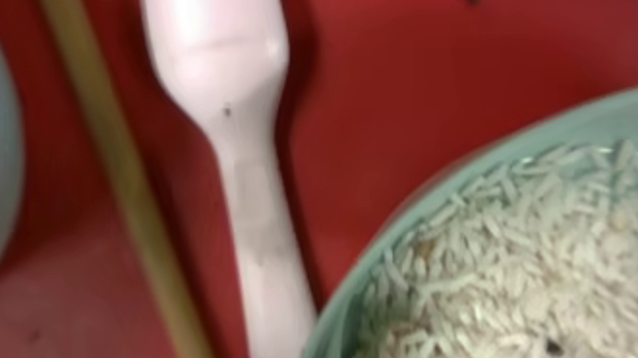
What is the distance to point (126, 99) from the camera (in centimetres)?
13.0

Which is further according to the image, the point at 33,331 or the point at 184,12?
the point at 33,331

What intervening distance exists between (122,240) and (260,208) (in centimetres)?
3.3

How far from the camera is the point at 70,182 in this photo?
0.134 meters

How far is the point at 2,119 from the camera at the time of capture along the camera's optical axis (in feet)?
0.377

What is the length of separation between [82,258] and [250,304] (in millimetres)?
40

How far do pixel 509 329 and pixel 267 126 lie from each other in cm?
6.2

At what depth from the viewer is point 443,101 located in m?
0.132

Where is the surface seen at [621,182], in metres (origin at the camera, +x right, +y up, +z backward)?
(0.054, -0.001, -0.123)

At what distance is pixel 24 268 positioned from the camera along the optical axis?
13.7 centimetres

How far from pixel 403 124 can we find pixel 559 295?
1.75 inches

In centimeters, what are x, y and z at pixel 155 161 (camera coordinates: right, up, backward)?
(-3.6, 0.4, -13.3)

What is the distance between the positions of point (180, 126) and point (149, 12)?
2.5cm

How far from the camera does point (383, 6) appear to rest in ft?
0.420

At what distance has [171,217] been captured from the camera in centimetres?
13.5

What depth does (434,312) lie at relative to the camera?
0.411 feet

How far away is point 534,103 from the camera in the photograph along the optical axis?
132mm

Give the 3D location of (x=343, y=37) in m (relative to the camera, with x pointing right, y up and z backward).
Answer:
(0.004, 0.028, -0.129)

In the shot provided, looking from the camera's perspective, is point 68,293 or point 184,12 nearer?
point 184,12

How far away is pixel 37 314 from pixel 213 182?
0.177ft
